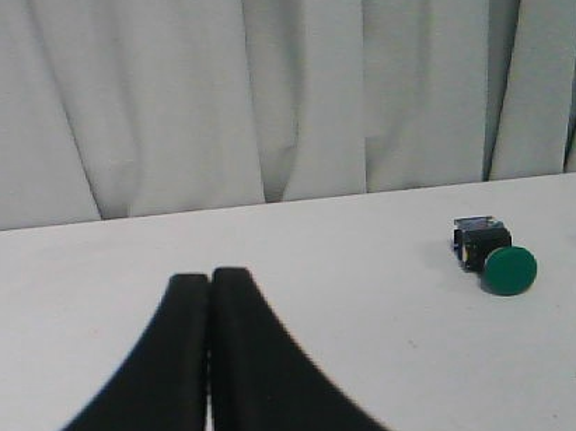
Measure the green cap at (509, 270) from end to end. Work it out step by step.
Real span ~ 3.6 cm
Edge pixels: (484, 270), (536, 270)
Span in pixels = 536 - 484 = 52 px
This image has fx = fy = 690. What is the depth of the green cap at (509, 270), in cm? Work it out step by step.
Depth = focal length * real span / span in pixels = 690 * 3.6 / 52 = 47.8 cm
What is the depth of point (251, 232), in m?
0.64
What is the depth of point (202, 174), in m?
0.68
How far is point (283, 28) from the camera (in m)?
0.62
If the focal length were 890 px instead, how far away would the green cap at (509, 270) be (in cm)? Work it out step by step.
Depth = focal length * real span / span in pixels = 890 * 3.6 / 52 = 61.6 cm
